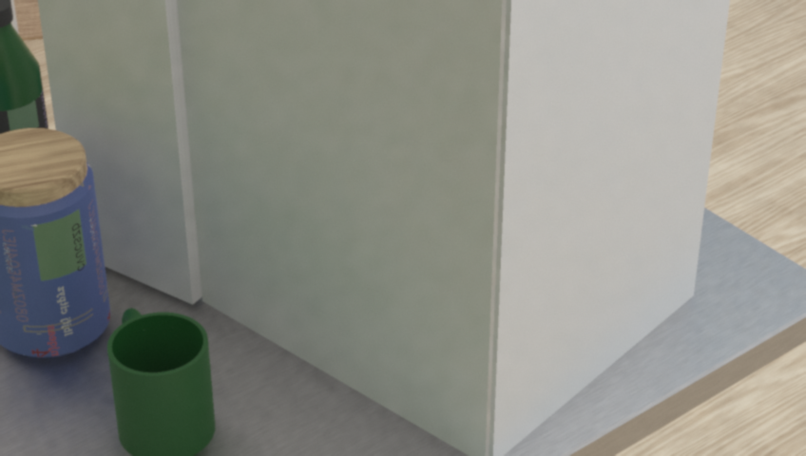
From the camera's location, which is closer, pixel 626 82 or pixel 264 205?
pixel 626 82

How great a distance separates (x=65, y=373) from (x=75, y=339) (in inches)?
1.00

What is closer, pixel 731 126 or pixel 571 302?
pixel 571 302

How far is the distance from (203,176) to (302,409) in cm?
17.7

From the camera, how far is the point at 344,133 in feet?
3.566

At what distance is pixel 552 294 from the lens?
1117 millimetres

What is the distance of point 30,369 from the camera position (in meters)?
1.225

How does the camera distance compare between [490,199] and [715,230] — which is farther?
[715,230]

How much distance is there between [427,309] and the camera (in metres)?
1.111

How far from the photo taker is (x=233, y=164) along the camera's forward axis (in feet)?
3.881

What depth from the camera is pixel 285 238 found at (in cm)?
118.1

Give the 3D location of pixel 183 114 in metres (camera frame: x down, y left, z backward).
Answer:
(-0.078, 0.151, -1.192)

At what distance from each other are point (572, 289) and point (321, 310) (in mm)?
176

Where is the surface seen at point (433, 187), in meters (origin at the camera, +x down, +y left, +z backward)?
(-0.025, -0.019, -1.053)

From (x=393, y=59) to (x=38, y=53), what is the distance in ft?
6.324

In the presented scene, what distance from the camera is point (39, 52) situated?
2.852 metres

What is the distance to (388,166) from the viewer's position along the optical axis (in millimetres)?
1073
